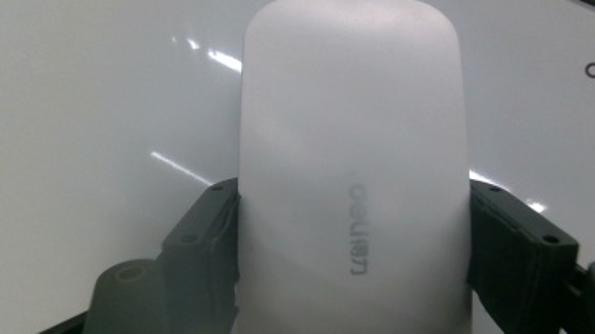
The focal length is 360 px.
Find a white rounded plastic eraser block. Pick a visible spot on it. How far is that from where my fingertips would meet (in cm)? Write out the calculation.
Where the fingertips would meet: pixel (346, 201), depth ~ 11.2 cm
White rounded plastic eraser block: pixel (354, 294), depth ~ 8.5 cm
Forward = object depth - fingertip depth = 8.5 - 11.2 = -2.7 cm
Right of the fingertips ~ 0.0 cm
Down from the fingertips ~ 2.1 cm
Total distance = sqrt(forward**2 + right**2 + down**2) = sqrt((-2.7)**2 + 0.0**2 + 2.1**2) = 3.4 cm
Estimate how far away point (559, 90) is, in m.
0.128
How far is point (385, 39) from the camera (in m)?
0.095
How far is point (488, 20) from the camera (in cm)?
13.2
